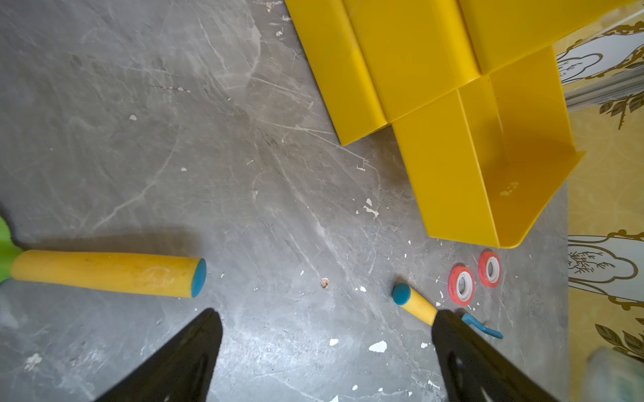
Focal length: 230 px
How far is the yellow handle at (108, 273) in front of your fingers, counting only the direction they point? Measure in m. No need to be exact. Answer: 0.05 metres ahead.
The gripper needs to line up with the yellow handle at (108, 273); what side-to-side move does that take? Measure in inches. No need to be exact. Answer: 5 inches to the left to line up with the yellow handle at (108, 273).
